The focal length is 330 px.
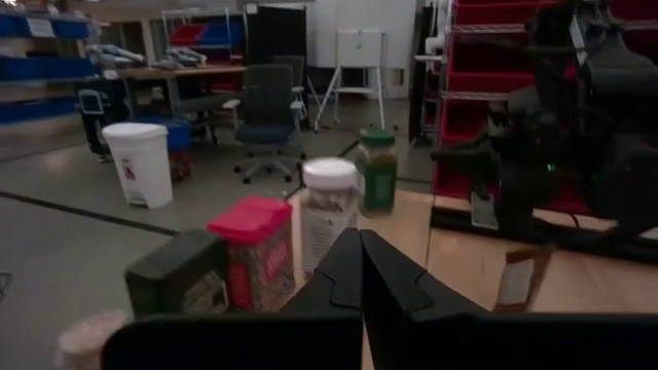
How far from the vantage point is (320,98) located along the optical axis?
540.2 centimetres

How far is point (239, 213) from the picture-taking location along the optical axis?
24.9 centimetres

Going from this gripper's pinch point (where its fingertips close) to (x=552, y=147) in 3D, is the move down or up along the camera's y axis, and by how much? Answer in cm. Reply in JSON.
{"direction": "up", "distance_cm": 6.6}

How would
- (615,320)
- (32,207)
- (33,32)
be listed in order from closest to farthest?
1. (615,320)
2. (32,207)
3. (33,32)

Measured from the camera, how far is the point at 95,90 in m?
3.300

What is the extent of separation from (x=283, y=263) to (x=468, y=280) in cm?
39.3

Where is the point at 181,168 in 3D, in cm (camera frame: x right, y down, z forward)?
(-142.1, -18.9, 314.9)

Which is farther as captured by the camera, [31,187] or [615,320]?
[31,187]

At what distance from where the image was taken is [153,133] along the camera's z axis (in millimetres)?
2449

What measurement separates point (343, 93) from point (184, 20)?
9.246ft

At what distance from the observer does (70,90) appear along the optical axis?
4.996 m

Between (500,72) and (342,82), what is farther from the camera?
(342,82)

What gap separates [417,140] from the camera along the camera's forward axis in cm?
461.7

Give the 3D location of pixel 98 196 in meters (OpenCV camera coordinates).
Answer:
(-1.967, 0.075, 2.785)

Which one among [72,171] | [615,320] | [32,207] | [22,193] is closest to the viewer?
[615,320]

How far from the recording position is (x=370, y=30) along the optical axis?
15.819ft

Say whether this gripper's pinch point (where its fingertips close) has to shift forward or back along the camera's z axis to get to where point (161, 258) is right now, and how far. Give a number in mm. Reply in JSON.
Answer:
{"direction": "forward", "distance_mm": 85}

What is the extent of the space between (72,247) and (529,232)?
8.116 ft

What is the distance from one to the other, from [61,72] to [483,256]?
6133 millimetres

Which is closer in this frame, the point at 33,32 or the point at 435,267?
the point at 435,267

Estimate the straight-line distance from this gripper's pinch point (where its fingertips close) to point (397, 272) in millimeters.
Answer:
36

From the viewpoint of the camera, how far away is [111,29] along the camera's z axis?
528.7 centimetres

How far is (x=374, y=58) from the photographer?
489.4 centimetres

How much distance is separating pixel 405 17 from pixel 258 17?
2.063 meters

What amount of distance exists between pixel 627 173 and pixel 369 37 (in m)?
4.989

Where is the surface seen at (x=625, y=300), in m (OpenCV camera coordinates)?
(0.445, 0.170, 0.498)

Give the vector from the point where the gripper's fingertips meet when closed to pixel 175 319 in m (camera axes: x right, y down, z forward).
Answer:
(-0.027, -0.005, -0.074)
